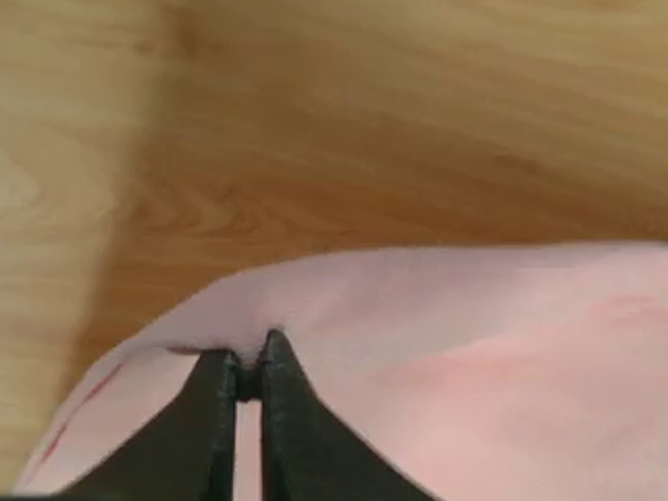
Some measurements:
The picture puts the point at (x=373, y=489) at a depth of 0.082 m.
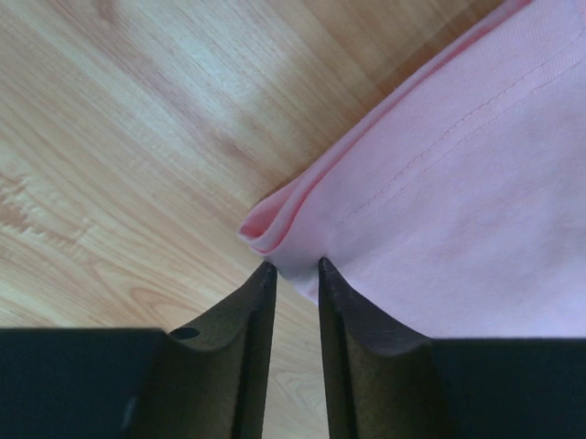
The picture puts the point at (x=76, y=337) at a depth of 0.034 m.
